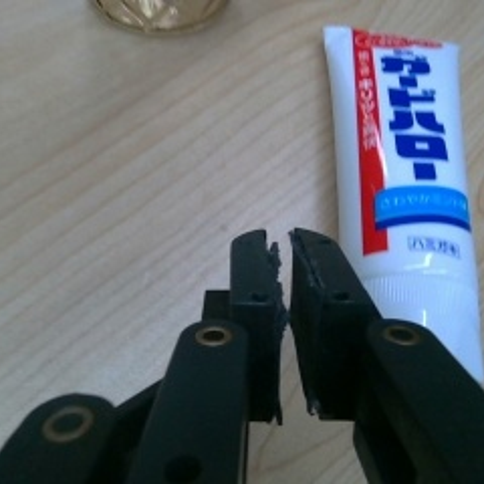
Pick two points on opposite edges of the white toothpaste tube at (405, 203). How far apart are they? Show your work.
Actual size ≈ 3.9 cm
Opposite edges: (339, 209), (467, 198)
Apparent size = √((467 - 339)² + (209 - 198)²) = 128 px
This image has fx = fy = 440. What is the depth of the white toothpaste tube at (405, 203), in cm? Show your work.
Depth = focal length · actual size / apparent size = 440 · 3.9 / 128 = 13.4 cm
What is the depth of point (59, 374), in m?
0.14
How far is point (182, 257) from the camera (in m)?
0.16
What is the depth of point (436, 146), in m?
0.14
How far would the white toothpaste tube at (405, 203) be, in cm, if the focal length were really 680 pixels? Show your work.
Depth = focal length · actual size / apparent size = 680 · 3.9 / 128 = 20.7 cm
